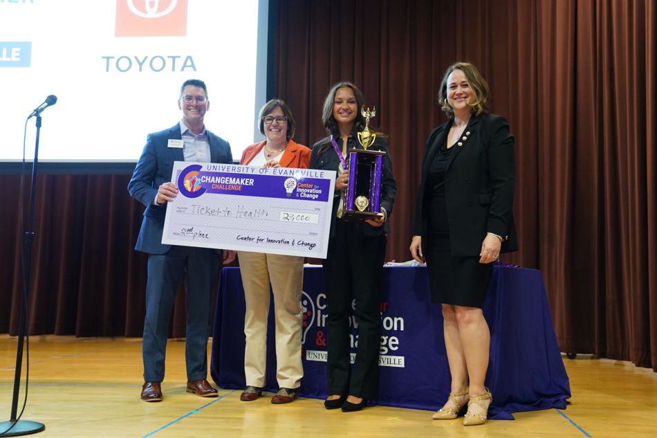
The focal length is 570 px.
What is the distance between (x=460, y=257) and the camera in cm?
238

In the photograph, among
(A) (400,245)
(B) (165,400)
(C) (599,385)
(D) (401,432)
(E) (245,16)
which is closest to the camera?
(D) (401,432)

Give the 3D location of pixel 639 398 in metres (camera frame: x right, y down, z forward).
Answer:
(1.65, 0.95, 3.03)

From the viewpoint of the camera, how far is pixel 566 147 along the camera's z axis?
4.77 m

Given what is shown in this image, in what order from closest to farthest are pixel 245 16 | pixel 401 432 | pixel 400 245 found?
1. pixel 401 432
2. pixel 245 16
3. pixel 400 245

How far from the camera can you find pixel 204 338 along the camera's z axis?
2918 mm

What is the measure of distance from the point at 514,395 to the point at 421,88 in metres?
3.67

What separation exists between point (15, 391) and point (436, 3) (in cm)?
498

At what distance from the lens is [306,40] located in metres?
5.83

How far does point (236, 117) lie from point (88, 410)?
2.28m

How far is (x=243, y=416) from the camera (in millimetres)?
2418

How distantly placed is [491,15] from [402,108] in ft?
3.91

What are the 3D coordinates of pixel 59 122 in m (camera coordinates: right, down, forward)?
(-1.89, -0.68, 4.03)

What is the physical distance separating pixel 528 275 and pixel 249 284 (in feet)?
4.46

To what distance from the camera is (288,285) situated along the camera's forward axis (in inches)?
108

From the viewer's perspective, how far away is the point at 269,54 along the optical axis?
166 inches

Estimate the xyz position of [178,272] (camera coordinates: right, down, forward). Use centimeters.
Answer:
(-77, 27, 292)

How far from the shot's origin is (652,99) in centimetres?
401

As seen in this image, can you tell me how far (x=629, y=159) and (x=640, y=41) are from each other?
2.86ft

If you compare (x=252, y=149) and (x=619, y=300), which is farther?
(x=619, y=300)

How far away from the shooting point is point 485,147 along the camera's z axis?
241cm

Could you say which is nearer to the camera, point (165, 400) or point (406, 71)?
point (165, 400)

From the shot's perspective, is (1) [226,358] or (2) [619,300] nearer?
(1) [226,358]
